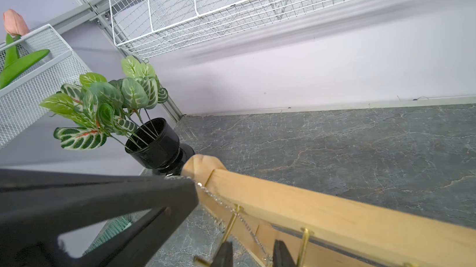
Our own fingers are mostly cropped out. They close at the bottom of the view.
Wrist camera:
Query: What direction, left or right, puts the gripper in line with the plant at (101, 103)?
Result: left
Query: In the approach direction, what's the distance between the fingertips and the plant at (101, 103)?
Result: 24.3 cm
